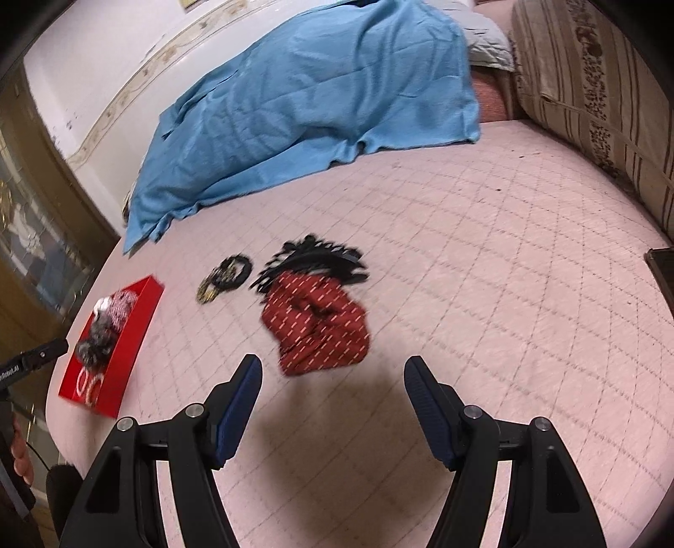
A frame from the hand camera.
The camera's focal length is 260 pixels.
[INFO] width (the dark red polka-dot scrunchie at (319, 328)) (inches): 3
[INFO] front-most of the blue cloth at (342, 80), the dark red polka-dot scrunchie at (319, 328): dark red polka-dot scrunchie
